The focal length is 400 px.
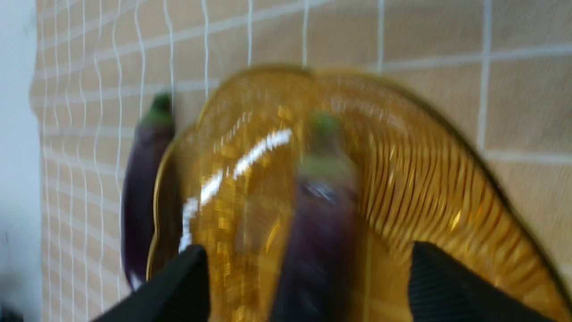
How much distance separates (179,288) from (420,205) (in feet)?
0.375

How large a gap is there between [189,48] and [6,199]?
558 millimetres

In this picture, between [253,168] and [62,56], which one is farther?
[62,56]

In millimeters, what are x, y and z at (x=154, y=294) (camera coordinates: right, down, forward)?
(-30, 27, 87)

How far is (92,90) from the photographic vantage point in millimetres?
407

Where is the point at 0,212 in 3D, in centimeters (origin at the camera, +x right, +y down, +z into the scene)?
(-49.3, 7.4, 68.0)

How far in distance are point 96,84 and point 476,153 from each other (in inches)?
14.43

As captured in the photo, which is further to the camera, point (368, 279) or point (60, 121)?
point (60, 121)

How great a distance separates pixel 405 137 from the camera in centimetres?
17.4

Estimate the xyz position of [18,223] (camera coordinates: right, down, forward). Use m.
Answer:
(-0.417, 0.084, 0.615)

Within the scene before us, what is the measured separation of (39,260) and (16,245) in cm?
11.0

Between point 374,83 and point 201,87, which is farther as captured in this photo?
point 201,87

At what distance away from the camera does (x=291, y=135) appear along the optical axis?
8.45 inches

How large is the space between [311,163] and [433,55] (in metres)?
0.073

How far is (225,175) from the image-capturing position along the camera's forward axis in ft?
0.813

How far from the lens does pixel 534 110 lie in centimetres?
14.4

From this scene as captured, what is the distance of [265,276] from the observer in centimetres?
23.6

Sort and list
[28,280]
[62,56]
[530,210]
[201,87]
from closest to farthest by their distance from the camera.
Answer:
[530,210]
[201,87]
[62,56]
[28,280]

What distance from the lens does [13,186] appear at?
632 millimetres

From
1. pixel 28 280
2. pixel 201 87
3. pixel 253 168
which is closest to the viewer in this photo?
pixel 253 168

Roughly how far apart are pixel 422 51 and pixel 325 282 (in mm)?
112

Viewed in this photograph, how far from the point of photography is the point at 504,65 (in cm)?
15.0

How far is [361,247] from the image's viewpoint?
0.635 ft
